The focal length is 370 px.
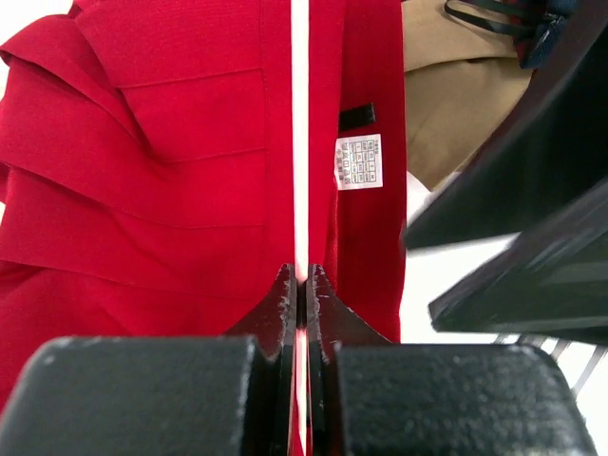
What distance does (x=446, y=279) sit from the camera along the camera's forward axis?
29.6 centimetres

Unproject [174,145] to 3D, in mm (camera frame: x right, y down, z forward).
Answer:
(-86, -53, 238)

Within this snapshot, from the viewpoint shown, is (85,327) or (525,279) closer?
(525,279)

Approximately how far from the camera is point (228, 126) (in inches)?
9.33

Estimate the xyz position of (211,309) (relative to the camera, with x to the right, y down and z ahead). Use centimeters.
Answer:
(-6.4, 5.5, 24.5)

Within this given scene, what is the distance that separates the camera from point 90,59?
22.8 centimetres

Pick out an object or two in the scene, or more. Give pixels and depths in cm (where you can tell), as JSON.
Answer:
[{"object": "skirt", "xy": [143, 190], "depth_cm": 23.9}, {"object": "white label", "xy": [360, 161]}]

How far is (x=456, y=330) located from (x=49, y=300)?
0.749 feet

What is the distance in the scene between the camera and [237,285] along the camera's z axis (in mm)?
244

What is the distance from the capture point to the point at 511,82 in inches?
8.01

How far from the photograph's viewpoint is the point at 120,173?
0.233 metres

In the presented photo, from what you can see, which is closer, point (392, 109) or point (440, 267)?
point (392, 109)

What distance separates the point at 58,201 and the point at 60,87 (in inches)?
2.89

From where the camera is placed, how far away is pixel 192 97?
0.748 ft

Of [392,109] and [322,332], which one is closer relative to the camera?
[322,332]

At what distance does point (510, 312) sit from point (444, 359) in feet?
0.311

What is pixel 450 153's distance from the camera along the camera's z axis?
23.5 centimetres

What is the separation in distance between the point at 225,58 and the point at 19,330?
0.673ft
